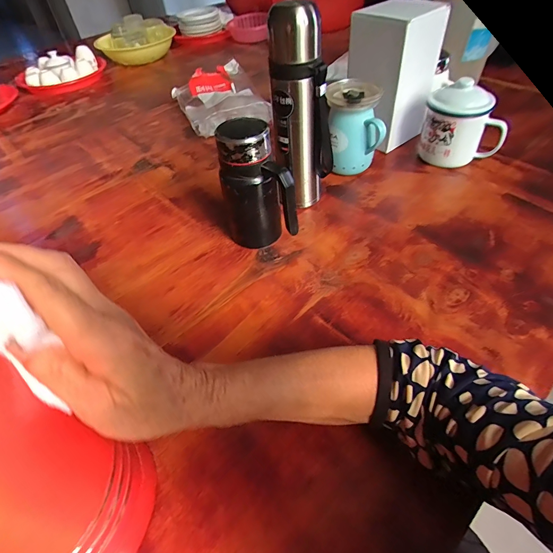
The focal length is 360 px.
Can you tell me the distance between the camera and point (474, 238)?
1.549 feet

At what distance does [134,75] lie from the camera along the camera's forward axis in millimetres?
1019

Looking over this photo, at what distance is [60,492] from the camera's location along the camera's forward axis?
21.3 cm

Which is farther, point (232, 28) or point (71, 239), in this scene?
point (232, 28)

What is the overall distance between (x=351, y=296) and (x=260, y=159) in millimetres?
192

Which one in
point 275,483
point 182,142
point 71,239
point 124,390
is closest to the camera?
point 124,390

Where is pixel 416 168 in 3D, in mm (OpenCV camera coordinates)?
(233, -180, 591)

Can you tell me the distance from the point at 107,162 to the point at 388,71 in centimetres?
52.2

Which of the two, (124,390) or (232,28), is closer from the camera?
(124,390)

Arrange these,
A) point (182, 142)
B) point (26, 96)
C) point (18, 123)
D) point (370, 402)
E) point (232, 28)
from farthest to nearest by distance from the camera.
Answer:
point (232, 28) > point (26, 96) > point (18, 123) > point (182, 142) > point (370, 402)

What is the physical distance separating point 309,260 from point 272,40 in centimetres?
26.0

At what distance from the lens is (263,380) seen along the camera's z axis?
235 mm

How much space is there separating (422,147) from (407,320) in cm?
34.8

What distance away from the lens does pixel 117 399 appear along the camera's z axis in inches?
7.01

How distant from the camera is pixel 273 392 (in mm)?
235

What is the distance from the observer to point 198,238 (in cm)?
51.5

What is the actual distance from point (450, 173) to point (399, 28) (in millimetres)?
222

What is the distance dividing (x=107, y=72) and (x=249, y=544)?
1289 millimetres

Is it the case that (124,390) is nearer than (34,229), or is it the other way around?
(124,390)

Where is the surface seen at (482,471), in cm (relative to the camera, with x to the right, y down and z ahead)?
(13.0, 12.3, 22.5)

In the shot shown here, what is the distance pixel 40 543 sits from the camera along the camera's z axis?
0.202 m

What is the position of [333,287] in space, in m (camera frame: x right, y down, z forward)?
(0.070, 0.013, 0.437)

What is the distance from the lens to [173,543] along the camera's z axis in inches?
10.96
